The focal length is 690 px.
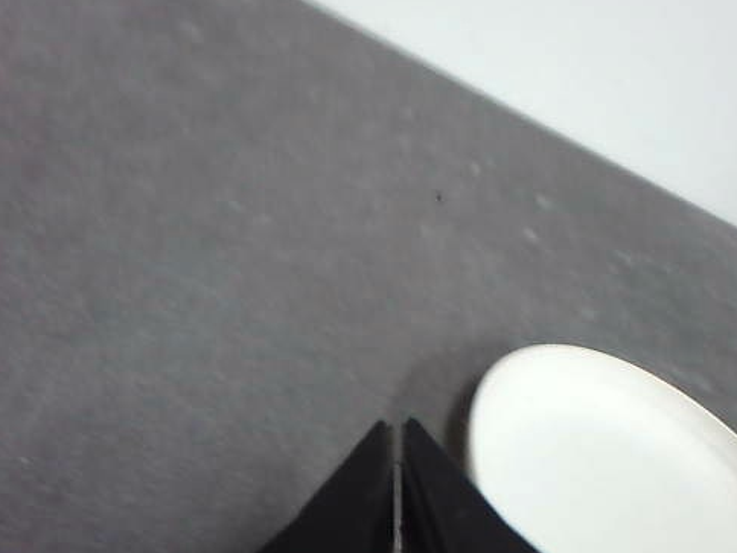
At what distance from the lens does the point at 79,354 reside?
0.251m

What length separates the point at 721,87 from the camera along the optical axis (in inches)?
25.93

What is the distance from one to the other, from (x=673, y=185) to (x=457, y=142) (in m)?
0.296

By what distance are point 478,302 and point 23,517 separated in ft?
0.847

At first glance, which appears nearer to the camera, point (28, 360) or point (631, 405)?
point (28, 360)

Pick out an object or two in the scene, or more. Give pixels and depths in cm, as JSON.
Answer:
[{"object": "white plate", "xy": [631, 501], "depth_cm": 32.1}]

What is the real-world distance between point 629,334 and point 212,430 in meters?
0.303

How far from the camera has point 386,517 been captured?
10.3 centimetres

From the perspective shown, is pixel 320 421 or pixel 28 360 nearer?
pixel 28 360

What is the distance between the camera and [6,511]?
201 mm

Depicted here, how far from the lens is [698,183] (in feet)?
2.359

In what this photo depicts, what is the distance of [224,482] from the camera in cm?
23.8

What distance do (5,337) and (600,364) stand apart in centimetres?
27.5

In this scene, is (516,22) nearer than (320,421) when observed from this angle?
No

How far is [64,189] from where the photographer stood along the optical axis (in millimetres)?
312

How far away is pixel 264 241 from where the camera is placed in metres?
0.348

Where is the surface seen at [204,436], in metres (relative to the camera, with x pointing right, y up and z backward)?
(-0.058, -0.057, -0.248)

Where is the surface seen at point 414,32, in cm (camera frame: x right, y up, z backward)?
(4.5, 23.7, -67.2)
